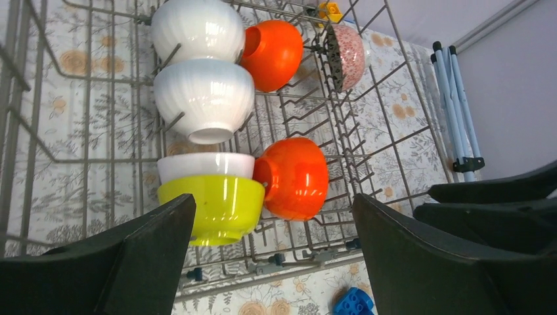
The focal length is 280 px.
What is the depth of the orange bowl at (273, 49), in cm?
39.7
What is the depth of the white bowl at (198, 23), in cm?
32.5
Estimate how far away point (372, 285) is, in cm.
12.2
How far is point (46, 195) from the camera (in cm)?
31.4
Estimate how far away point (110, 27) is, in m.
0.411
